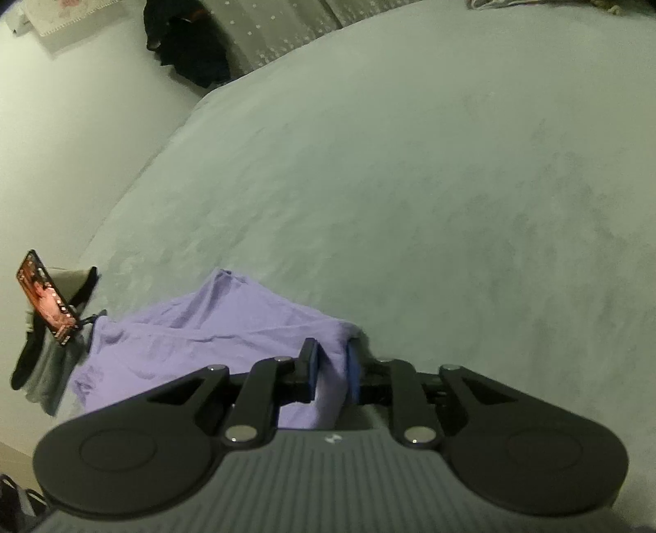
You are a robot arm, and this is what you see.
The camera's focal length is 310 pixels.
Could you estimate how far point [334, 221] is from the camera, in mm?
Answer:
It's about 226 millimetres away.
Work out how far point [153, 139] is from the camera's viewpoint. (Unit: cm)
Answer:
Its depth is about 174.7 centimetres.
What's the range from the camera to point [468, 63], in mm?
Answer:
287 millimetres or so.
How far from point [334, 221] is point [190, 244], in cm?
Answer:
Close to 20.5 centimetres.
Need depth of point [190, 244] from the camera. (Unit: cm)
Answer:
Roughly 34.0 centimetres.
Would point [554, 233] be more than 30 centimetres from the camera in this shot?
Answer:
no
